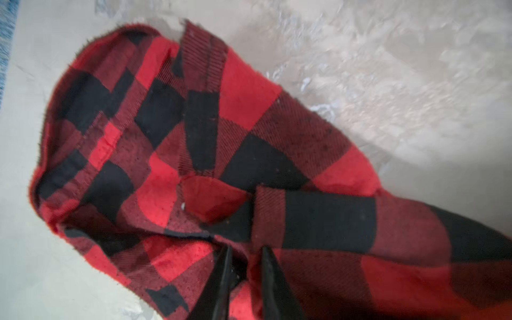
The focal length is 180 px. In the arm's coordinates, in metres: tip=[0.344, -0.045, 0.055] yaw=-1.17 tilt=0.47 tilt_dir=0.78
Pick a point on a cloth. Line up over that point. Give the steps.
Cloth: at (187, 161)
Where the gripper would land: (245, 255)
Gap right in the picture ≈ -0.041 m
Gap up in the picture ≈ 0.047 m
Picture right, in the arm's axes = (cos(yaw), sin(yaw)) = (cos(-1.17), sin(-1.17)) = (0.390, -0.921)
Picture up, in the arm's axes = (-sin(yaw), cos(yaw)) = (0.921, 0.390)
Move = gap right * picture right + gap up * picture up = -0.041 * (0.390, -0.921) + 0.047 * (0.921, 0.390) = (0.027, 0.056) m
New position = tip + move = (0.344, -0.045) + (0.027, 0.056) = (0.371, 0.011) m
Distance to move = sqrt(0.027^2 + 0.056^2) = 0.062 m
Lined up before the move (within 0.02 m)? 0.062 >= 0.02, so no
